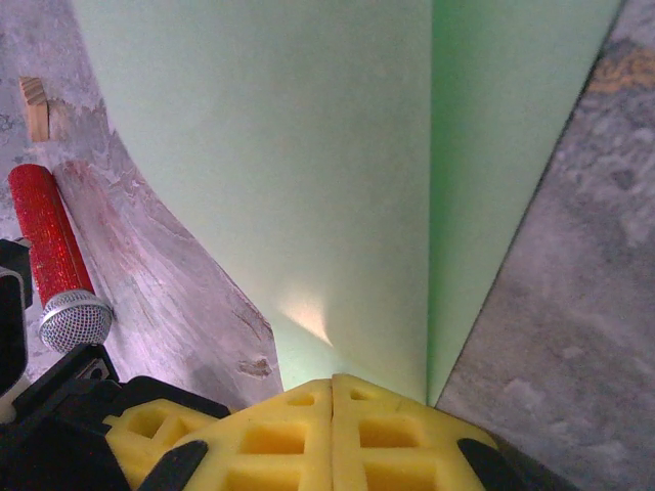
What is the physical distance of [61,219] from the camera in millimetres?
379

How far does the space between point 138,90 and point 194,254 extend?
0.225 ft

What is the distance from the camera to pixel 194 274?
0.16m

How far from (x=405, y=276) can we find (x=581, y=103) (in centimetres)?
3.6

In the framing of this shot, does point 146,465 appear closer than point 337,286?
No

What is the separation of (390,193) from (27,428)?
0.14 metres

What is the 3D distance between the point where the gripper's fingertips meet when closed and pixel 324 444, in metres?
0.03

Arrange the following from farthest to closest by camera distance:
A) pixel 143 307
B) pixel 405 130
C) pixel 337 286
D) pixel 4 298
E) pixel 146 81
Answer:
pixel 143 307 > pixel 146 81 > pixel 4 298 > pixel 337 286 > pixel 405 130

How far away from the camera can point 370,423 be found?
7.1cm

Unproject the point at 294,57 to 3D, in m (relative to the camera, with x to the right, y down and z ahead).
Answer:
(-0.007, -0.036, 0.076)

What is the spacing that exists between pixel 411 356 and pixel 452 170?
0.04m

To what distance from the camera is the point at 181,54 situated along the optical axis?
116mm

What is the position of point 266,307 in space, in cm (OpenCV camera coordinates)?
(-1.8, 1.8, 11.4)

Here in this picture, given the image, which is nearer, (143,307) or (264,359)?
(264,359)

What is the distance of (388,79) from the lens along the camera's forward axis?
6.1 centimetres

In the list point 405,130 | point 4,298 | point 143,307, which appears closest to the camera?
point 405,130

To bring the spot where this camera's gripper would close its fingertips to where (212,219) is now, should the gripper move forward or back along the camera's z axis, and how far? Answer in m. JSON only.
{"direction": "forward", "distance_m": 0.035}

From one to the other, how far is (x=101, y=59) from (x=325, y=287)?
17.7cm

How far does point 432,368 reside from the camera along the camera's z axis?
2.85 inches

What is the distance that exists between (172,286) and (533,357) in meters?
0.16

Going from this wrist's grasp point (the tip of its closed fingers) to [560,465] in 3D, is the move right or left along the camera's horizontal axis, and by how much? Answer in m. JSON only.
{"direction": "right", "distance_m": 0.033}

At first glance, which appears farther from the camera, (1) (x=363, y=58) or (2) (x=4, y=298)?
(2) (x=4, y=298)

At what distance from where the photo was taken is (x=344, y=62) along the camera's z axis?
0.219 ft

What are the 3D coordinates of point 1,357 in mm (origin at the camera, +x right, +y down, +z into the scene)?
(-97, 33, 117)

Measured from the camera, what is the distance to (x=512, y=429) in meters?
0.06

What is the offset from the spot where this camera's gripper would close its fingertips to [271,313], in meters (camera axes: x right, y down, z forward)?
(-0.017, -0.016, 0.019)

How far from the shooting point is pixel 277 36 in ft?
0.26
